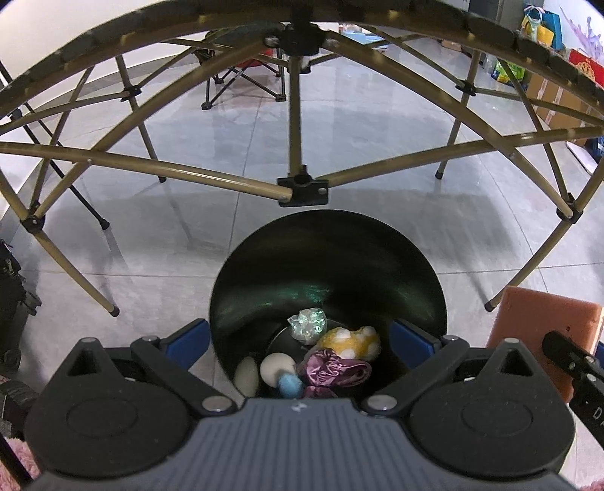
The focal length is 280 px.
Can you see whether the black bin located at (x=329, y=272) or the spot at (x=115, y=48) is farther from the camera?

the black bin located at (x=329, y=272)

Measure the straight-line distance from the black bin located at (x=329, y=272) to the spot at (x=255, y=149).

59 centimeters

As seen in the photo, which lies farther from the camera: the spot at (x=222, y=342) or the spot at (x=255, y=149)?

the spot at (x=255, y=149)

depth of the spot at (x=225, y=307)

28 centimeters

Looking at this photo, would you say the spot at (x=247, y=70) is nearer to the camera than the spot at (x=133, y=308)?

no

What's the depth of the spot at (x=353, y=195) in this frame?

72 centimeters

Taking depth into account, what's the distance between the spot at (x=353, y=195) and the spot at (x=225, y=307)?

53 centimeters

